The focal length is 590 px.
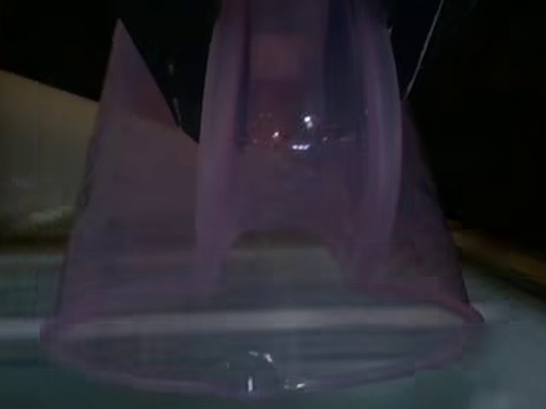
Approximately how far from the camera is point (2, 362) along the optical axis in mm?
378

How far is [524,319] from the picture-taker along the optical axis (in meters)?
0.35

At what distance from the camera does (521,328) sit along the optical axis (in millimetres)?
354

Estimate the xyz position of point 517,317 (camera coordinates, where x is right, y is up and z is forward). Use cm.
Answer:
(14.4, -6.7, 36.0)

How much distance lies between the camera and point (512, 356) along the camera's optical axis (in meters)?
0.36

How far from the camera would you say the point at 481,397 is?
39.2 cm

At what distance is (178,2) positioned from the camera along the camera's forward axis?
0.218ft

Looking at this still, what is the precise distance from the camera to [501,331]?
14.70 inches

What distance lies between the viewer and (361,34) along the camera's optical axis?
75 mm

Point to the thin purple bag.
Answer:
(262, 281)
